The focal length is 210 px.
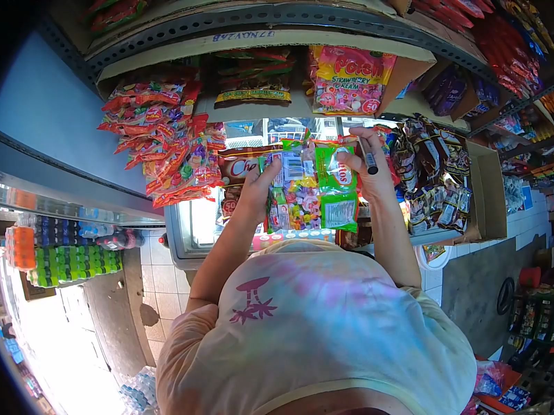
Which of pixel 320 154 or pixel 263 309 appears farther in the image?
pixel 320 154

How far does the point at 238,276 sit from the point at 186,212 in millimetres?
372

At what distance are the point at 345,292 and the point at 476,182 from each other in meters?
1.09

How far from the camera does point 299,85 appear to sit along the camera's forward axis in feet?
1.45

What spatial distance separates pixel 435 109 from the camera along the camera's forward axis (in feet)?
1.44

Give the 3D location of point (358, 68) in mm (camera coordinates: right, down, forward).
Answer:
(147, -272, 325)

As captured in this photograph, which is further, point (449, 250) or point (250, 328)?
point (449, 250)

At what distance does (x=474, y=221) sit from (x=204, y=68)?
0.99 metres

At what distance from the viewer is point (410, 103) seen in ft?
1.48

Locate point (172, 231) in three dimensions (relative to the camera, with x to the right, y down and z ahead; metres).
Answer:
(-0.282, 0.060, 0.519)

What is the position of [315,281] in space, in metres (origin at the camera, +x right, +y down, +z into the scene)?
(0.046, 0.091, 0.247)

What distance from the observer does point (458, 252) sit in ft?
4.24

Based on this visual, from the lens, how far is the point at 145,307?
1222 mm

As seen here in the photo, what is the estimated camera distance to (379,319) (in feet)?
0.62

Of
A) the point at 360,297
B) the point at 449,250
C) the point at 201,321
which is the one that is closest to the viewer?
the point at 360,297

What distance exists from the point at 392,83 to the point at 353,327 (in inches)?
17.86

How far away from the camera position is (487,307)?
1.17 metres

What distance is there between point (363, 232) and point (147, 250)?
1.41 metres

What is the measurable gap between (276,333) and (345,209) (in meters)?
0.24

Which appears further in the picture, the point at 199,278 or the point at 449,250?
the point at 449,250

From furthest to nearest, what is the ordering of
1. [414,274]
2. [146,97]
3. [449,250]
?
[449,250]
[414,274]
[146,97]

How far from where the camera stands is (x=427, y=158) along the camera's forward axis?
373 millimetres

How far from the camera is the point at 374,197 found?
32.0 centimetres
